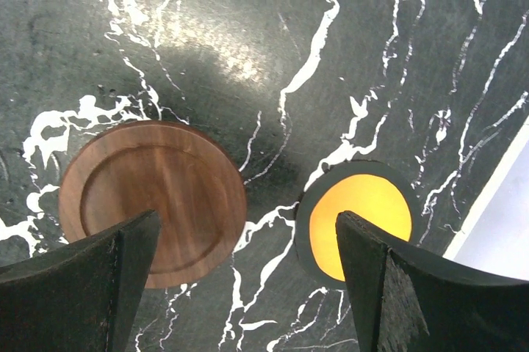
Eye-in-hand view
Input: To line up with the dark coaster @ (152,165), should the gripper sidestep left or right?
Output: Left.
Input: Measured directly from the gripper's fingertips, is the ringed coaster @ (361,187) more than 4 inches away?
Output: No.
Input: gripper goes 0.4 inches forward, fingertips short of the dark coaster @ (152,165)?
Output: Yes.
